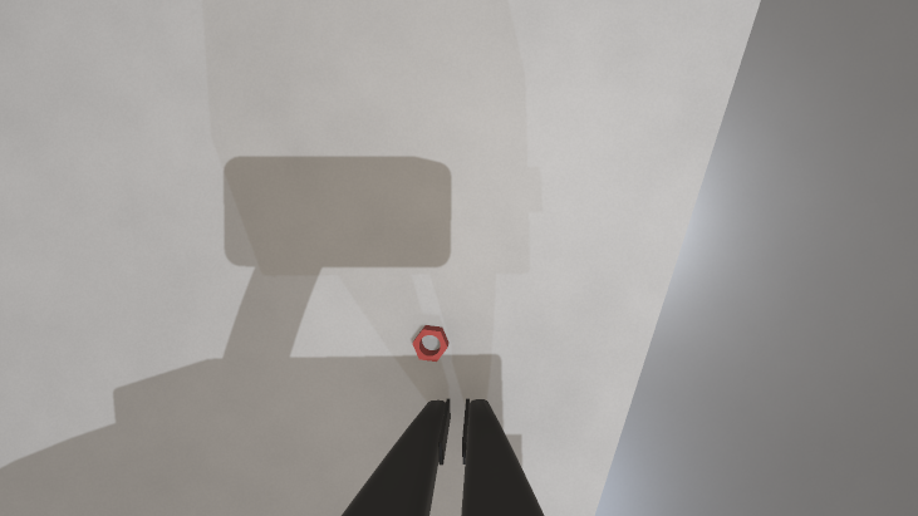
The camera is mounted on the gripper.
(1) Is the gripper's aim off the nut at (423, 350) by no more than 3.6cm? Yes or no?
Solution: Yes.
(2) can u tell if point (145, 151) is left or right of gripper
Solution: Left.
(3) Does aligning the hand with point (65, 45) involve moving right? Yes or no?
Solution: No.
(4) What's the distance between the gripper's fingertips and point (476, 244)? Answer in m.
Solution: 0.052m.
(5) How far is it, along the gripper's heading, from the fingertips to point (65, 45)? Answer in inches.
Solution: 0.4in.
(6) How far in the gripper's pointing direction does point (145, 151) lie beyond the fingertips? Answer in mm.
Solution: 8mm.
